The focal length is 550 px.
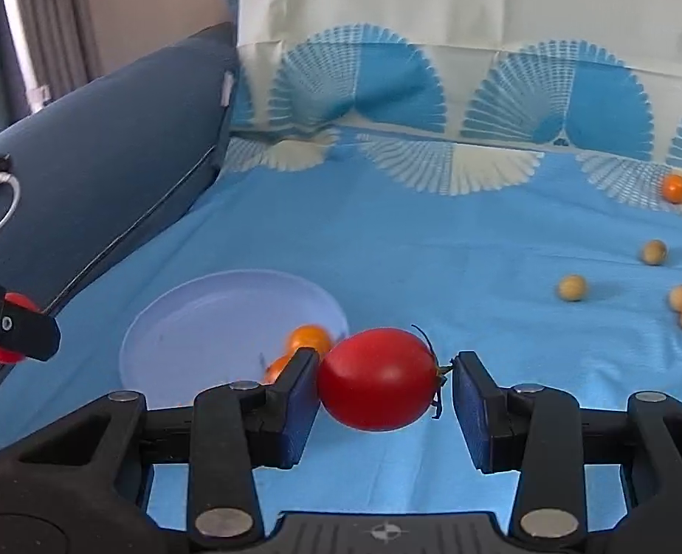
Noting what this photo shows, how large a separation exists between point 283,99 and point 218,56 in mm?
128

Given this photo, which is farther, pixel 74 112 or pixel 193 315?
pixel 74 112

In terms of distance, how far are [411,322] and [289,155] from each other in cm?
36.8

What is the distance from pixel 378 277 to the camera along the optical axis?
543mm

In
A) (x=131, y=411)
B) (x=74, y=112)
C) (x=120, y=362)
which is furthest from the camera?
(x=74, y=112)

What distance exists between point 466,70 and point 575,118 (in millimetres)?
161

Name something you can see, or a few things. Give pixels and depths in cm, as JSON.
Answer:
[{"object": "oval red tomato", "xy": [378, 377], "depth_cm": 12.6}]

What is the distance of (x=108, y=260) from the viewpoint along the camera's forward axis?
1.822ft

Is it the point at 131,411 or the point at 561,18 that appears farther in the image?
the point at 561,18

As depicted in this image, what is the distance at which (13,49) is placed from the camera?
2.673 feet

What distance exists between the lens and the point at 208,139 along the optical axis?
737 mm

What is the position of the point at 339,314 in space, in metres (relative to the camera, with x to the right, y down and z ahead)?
(-0.002, 0.032, 0.465)

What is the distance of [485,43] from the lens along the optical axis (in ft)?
2.174

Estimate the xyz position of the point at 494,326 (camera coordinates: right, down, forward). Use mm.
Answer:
(134, 44, 471)

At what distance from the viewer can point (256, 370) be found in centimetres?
44.2

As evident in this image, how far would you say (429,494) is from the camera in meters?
0.345

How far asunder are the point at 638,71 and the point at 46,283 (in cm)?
74.0

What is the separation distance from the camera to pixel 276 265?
568 mm
